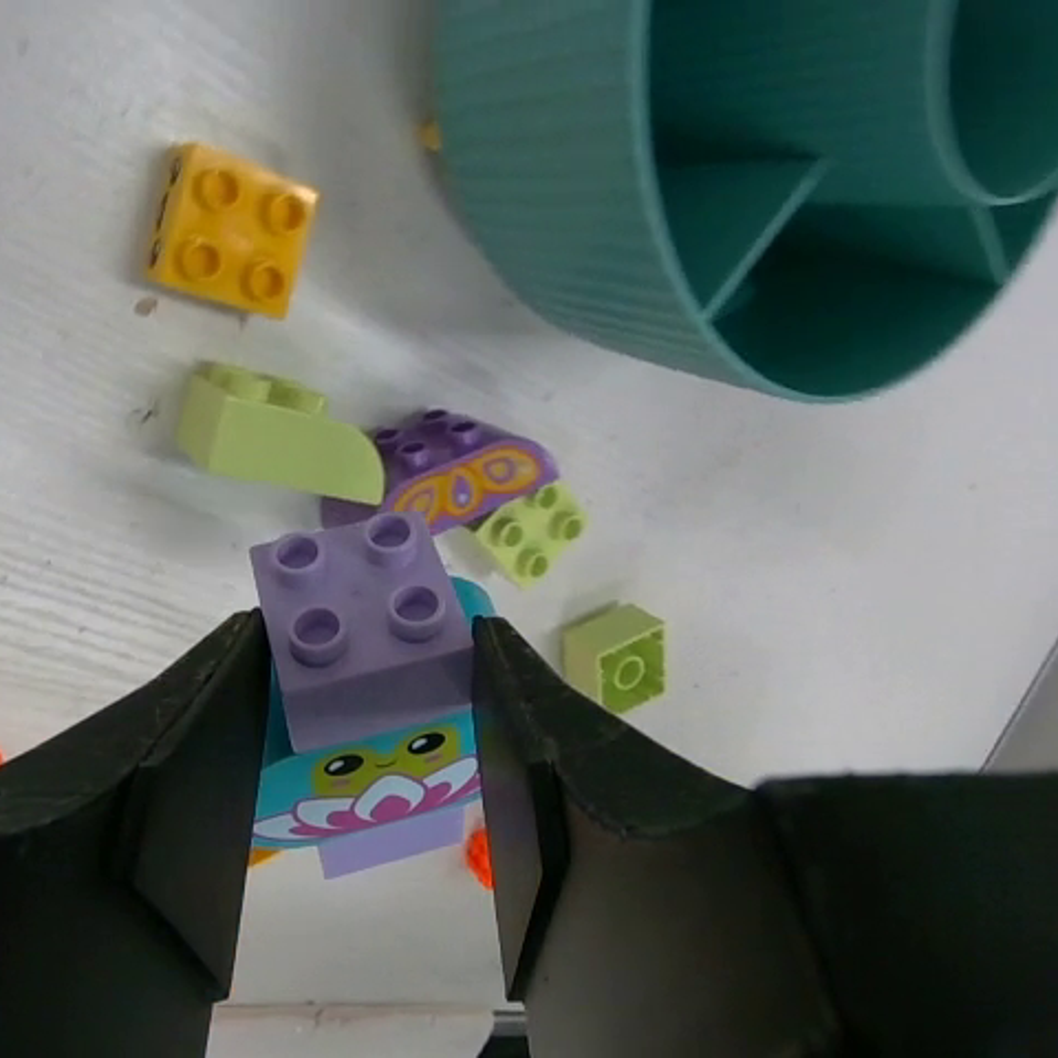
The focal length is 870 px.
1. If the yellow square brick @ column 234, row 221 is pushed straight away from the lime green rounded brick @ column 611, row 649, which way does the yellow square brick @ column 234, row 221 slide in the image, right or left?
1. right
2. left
2
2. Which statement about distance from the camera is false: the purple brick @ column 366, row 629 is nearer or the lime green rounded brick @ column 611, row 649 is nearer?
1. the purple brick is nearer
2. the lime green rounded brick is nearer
2
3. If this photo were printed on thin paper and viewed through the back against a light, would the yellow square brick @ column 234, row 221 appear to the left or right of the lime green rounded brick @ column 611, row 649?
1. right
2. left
1
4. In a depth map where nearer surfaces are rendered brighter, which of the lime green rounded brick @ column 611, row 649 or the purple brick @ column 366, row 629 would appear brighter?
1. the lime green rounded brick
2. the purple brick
2
